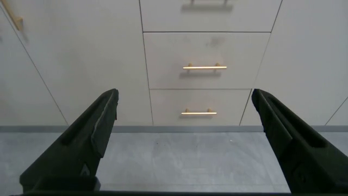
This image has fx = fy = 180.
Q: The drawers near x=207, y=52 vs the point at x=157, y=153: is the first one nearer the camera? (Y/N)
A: Y
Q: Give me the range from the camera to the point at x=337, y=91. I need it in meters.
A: That's 0.751 m.
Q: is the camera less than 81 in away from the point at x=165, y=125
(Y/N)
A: Y
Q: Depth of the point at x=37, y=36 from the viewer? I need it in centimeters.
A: That's 58.3 cm.
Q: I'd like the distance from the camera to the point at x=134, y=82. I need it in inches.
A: Close to 27.8 in.
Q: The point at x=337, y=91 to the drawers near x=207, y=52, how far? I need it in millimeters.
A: Just about 613 mm.
